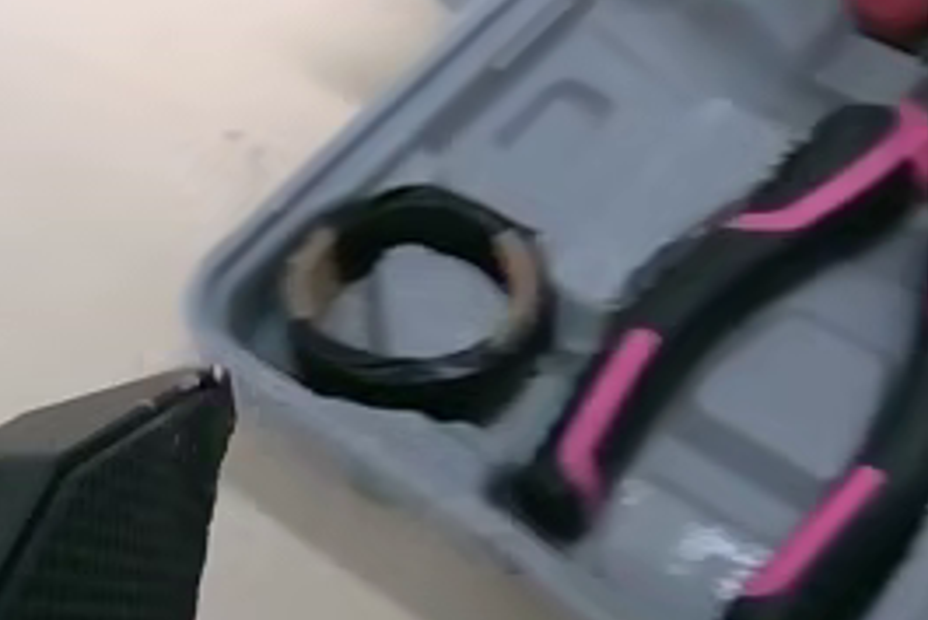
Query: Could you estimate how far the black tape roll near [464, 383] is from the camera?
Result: I'd estimate 20.5 cm.
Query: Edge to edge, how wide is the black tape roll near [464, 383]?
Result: About 4.2 cm.
